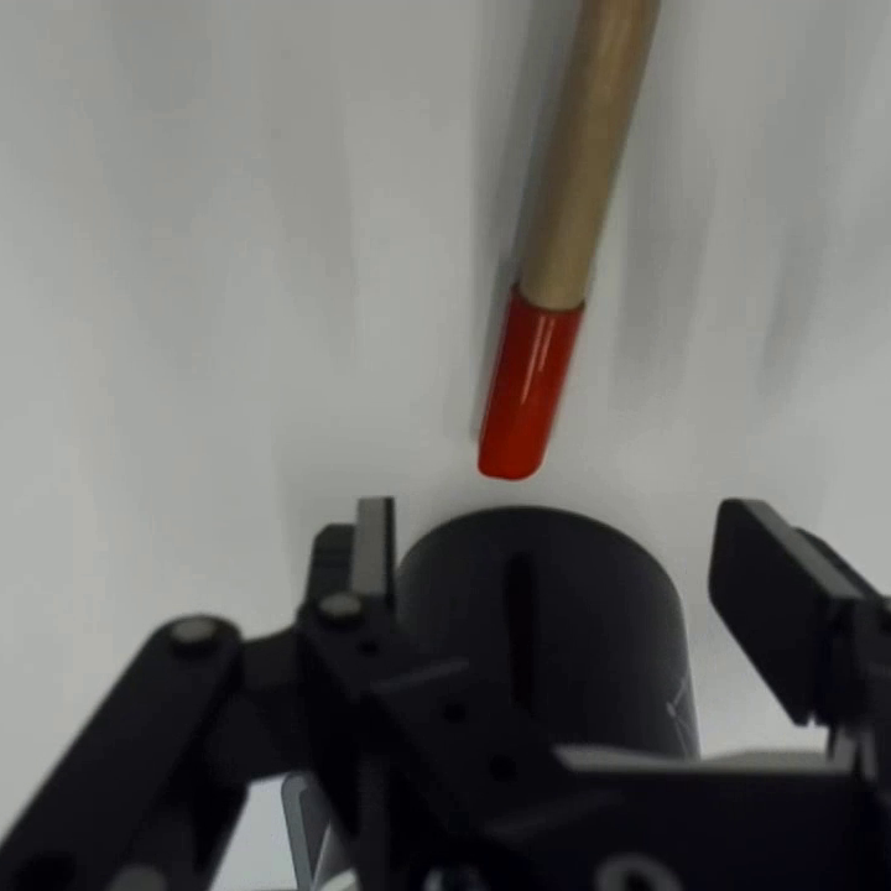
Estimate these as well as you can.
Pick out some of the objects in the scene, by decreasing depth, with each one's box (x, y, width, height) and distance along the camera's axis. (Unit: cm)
1. black cylinder: [396, 507, 302, 250]; 20.9 cm
2. wooden stick with red tip: [479, 0, 179, 479]; 16.4 cm

